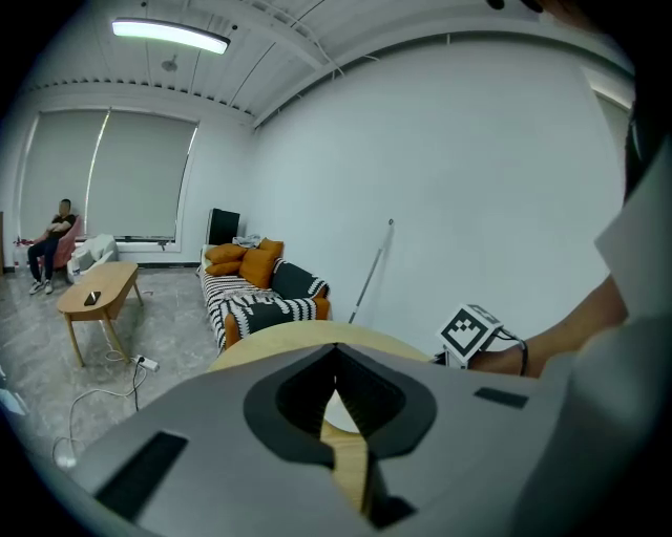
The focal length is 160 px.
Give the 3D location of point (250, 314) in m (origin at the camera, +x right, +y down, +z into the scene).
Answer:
(-0.411, 0.226, 0.697)

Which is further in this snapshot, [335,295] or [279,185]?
[279,185]

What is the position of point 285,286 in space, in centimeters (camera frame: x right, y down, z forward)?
(-42.4, 16.4, 129.5)

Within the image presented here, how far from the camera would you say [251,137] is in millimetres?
2199

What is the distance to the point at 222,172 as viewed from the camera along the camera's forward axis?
210.5cm

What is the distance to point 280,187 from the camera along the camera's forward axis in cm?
159.4

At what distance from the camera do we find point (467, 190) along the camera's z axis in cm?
57.3

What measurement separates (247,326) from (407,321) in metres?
0.81

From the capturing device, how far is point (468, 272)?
59.5cm

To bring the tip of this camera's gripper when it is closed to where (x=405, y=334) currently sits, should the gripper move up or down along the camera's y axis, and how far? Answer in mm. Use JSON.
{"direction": "down", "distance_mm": 312}

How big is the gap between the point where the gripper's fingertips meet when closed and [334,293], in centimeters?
101.5

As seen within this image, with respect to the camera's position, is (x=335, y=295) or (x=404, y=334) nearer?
(x=404, y=334)

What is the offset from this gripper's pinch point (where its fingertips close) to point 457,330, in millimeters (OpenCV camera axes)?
(167, 38, 76)

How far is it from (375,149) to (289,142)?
1247 millimetres

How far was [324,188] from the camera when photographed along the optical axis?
1.16m

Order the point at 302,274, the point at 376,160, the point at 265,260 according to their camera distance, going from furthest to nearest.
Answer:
1. the point at 265,260
2. the point at 302,274
3. the point at 376,160

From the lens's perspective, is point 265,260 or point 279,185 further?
point 279,185

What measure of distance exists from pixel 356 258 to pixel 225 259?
1354mm

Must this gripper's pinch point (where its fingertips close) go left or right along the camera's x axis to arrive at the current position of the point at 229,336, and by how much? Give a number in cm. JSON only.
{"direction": "left", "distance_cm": 51.3}

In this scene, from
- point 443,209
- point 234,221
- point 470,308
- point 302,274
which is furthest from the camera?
point 234,221

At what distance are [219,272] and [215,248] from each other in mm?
379

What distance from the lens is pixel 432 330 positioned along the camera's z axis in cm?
70.0

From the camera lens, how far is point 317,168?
121.6 centimetres

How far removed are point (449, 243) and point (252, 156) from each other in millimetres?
3246

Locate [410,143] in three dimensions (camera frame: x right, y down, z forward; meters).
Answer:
(0.433, -0.723, 0.727)

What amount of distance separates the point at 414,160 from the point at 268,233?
1.62 metres

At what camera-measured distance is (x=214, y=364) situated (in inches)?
9.46
